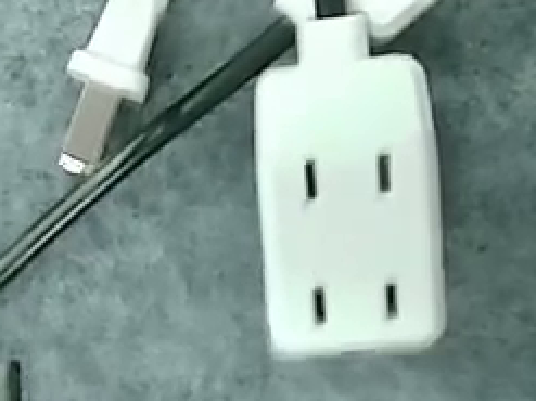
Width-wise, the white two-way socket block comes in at 3.0 cm.
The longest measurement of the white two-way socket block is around 5.6 cm.
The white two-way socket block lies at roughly 16.2 cm from the camera.
